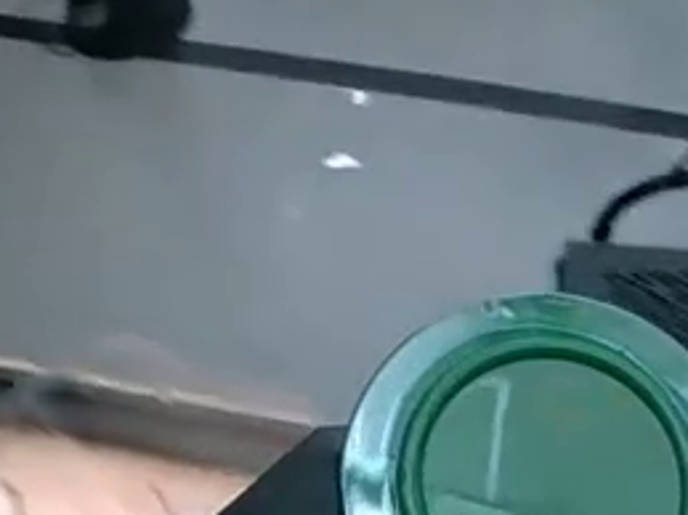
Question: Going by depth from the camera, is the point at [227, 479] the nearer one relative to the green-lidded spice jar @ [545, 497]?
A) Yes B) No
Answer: B

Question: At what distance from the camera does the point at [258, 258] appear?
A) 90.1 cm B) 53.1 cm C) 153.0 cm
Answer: C

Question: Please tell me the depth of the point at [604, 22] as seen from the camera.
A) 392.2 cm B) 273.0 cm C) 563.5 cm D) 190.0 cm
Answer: D

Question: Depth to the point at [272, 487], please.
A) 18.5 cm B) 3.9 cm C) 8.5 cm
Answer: C

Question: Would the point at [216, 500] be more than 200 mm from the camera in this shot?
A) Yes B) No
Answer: A

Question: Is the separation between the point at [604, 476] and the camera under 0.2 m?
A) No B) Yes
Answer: B

